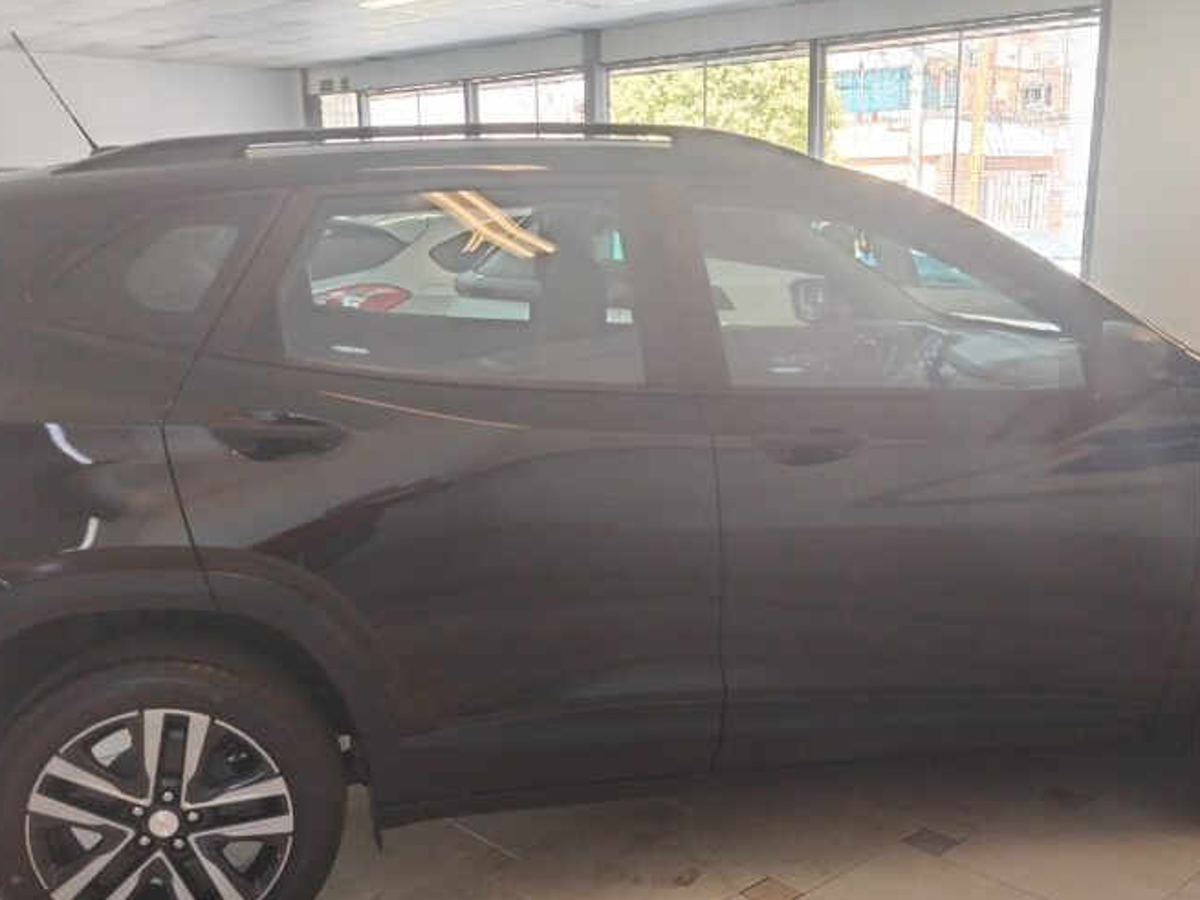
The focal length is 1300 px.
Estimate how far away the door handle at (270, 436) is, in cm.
231.6
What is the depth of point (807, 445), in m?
2.497
